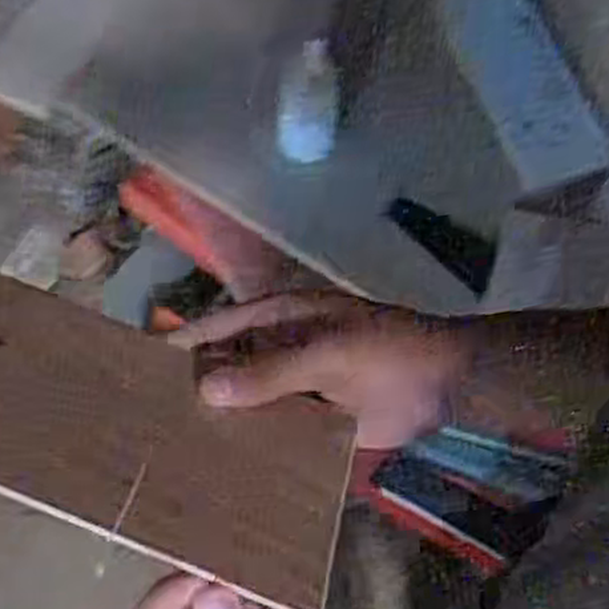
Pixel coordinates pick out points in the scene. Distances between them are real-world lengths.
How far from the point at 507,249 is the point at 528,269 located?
0.103 feet

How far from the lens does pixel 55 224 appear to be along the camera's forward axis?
5.341 ft

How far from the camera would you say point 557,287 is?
38.93 inches

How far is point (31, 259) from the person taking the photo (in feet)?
5.50

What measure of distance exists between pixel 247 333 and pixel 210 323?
0.061ft

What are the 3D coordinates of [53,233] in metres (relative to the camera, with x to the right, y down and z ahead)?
(-0.468, -0.132, 1.644)

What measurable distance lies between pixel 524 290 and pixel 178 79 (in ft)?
1.43

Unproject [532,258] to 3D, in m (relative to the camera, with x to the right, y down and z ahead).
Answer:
(0.245, -0.048, 0.983)

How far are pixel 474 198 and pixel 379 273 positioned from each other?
0.12 metres

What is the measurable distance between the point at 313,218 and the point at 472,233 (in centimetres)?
17.2

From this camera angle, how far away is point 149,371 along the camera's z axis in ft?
4.93

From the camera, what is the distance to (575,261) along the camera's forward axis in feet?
3.21

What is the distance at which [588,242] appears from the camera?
38.13 inches

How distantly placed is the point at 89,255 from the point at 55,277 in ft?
0.26

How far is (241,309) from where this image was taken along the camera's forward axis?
16.71 inches

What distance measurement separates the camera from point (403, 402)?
0.41m

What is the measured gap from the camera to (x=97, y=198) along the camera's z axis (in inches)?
62.89

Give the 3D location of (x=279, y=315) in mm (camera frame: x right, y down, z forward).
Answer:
(-12, 6, 424)
